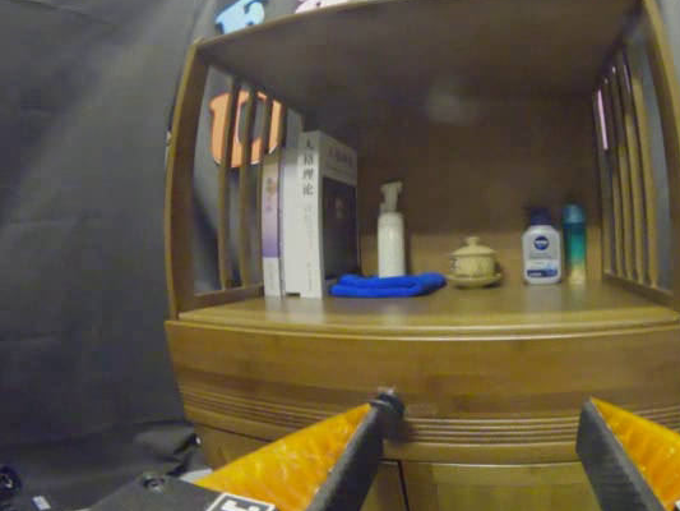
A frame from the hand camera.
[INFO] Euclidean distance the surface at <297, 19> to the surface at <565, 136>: 467 mm.
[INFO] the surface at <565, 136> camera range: 567 mm.
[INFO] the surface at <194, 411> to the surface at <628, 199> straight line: 591 mm.
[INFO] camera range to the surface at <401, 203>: 685 mm.
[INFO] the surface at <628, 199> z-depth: 396 mm.
